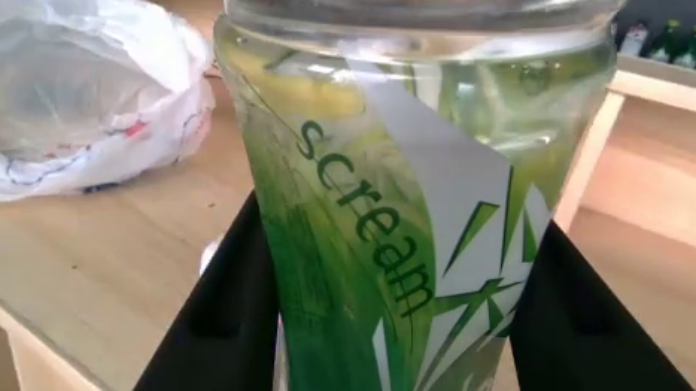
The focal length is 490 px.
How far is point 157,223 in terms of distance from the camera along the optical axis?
1.406 ft

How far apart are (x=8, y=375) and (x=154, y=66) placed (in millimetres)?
1045

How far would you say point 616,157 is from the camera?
515 millimetres

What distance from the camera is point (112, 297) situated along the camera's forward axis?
345 mm

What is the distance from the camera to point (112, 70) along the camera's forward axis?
0.592m

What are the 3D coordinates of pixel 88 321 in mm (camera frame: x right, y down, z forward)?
(-173, 84, 324)

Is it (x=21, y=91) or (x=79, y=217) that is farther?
(x=21, y=91)

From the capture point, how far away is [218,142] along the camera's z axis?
58.9cm

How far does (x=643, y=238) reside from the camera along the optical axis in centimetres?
50.6

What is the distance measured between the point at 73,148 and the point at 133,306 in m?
0.279

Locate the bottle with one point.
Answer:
(398, 239)

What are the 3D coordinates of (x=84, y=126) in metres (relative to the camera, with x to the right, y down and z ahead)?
(-0.314, -0.082, 0.584)

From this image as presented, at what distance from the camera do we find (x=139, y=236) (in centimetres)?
40.8

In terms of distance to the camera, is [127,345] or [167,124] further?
[167,124]

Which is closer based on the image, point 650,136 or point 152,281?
point 152,281

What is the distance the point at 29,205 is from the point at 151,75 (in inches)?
8.23

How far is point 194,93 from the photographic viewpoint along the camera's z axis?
48.9 cm

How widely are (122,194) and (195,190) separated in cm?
6.6
